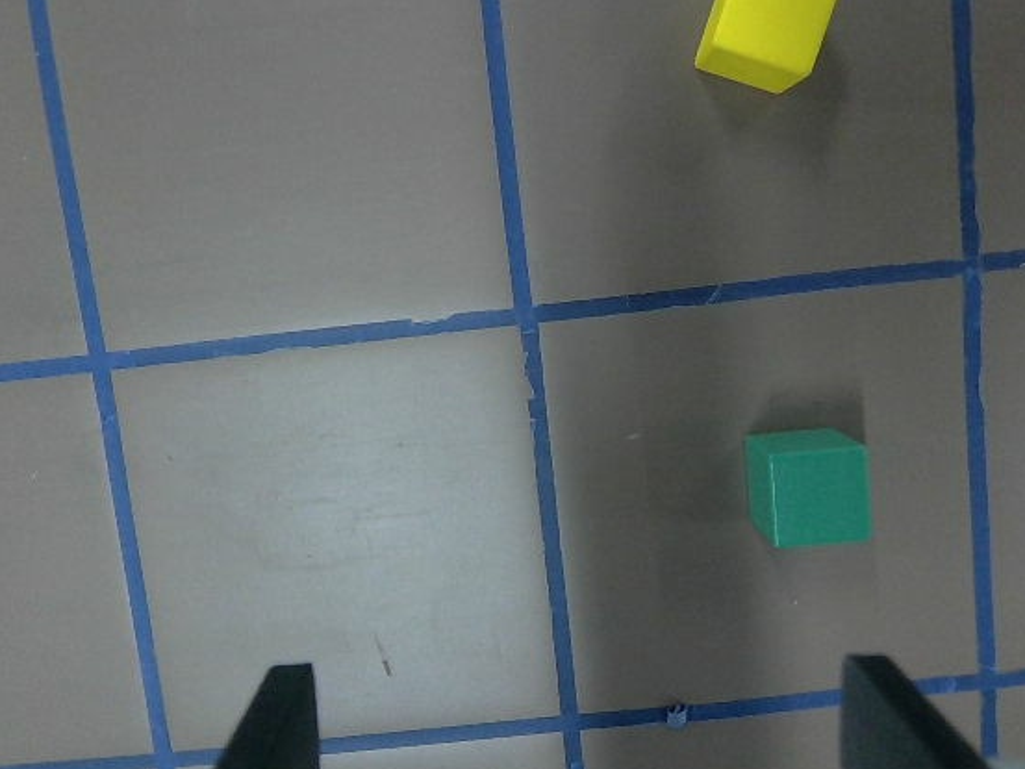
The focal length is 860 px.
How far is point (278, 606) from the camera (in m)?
0.49
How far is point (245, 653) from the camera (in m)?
0.49
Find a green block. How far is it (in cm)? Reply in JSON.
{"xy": [807, 477], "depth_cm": 42.3}
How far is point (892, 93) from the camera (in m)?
0.45
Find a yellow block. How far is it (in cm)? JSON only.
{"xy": [773, 4], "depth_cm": 39.9}
